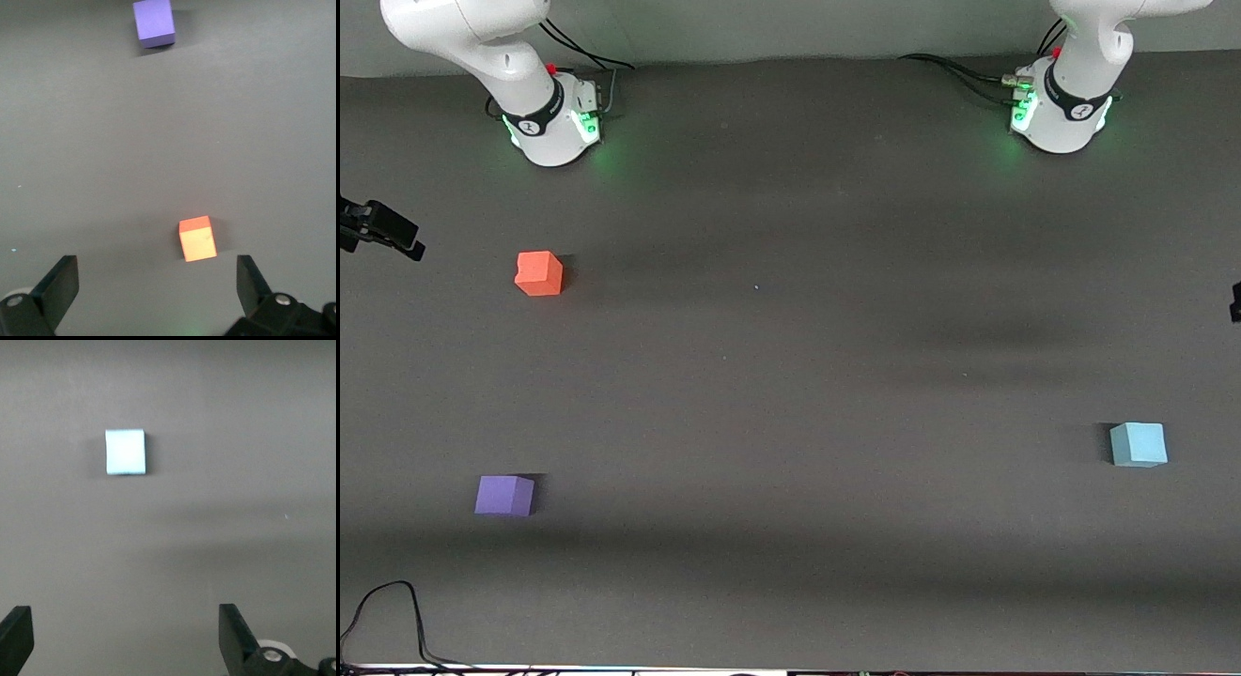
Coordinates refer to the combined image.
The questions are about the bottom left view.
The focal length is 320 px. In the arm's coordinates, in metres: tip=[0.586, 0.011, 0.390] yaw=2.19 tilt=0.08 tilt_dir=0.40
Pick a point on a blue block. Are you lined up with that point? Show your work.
Blue block: at (125, 451)
Going straight down, the gripper lands at: (144, 503)
Gap right in the image ≈ -0.026 m
Gap up in the image ≈ 0.088 m
Image right, in the arm's axes = (cos(yaw), sin(yaw)) = (cos(2.19), sin(2.19)) = (-0.580, 0.814)
Image up, in the arm's axes = (-sin(yaw), cos(yaw)) = (-0.814, -0.580)
Move = gap right × image right + gap up × image up = -0.026 × (-0.580, 0.814) + 0.088 × (-0.814, -0.580) = (-0.057, -0.072) m
New position = tip + move = (0.586, 0.011) + (-0.057, -0.072) = (0.529, -0.061) m
Distance to move = √((-0.057)² + (-0.072)²) = 0.092 m
Lined up (within 0.02 m)? 0.092 ≥ 0.02, so no
